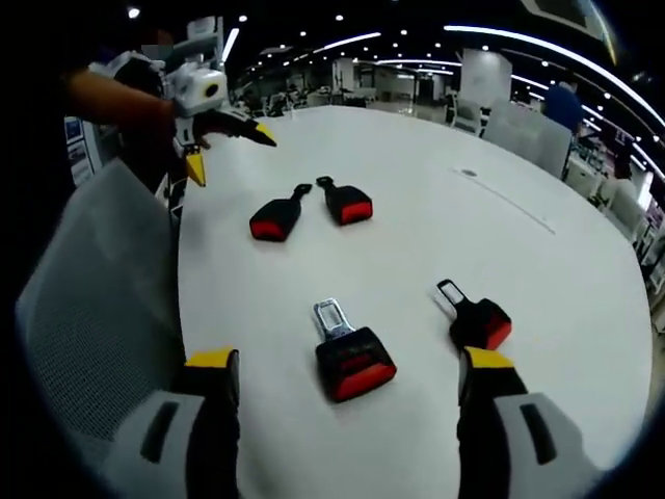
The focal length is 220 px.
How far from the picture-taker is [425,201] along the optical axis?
1.100 ft

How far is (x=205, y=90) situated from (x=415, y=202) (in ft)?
1.195

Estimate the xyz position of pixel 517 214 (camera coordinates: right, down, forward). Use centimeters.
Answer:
(34.5, -8.0, 31.7)

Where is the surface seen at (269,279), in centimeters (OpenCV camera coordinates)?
(-7.5, 2.5, 22.6)

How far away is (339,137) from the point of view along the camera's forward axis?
0.637 m

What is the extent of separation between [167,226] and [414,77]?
633.0cm

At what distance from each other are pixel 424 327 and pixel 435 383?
52mm

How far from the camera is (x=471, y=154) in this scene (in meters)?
0.565

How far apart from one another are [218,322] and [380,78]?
6398 millimetres

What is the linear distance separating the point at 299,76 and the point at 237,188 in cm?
618.9

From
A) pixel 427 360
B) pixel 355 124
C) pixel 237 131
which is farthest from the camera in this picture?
pixel 355 124

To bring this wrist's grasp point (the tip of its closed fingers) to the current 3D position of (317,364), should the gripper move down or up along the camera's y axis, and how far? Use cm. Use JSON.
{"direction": "down", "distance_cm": 2.5}

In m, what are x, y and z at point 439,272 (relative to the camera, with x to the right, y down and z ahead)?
(0.110, 0.019, 0.225)

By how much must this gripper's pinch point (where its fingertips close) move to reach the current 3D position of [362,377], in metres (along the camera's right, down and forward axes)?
(0.011, 0.020, 0.005)

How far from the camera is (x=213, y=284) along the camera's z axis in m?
0.221

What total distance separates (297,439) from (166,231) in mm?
356

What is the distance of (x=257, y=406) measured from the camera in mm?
132

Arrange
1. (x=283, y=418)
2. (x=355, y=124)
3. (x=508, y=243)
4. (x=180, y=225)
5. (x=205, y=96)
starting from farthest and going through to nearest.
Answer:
(x=355, y=124) → (x=180, y=225) → (x=508, y=243) → (x=205, y=96) → (x=283, y=418)

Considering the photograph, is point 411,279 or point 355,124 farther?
point 355,124

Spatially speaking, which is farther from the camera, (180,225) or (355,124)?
(355,124)

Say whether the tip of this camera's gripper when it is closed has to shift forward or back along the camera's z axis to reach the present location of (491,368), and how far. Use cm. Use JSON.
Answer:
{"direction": "back", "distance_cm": 5.4}

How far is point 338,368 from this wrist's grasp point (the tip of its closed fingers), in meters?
0.017

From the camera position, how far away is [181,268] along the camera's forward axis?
240mm

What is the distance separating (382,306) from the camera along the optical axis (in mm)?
199

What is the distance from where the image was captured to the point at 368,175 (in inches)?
16.09

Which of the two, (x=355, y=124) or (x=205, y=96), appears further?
(x=355, y=124)

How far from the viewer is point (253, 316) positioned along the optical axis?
193mm
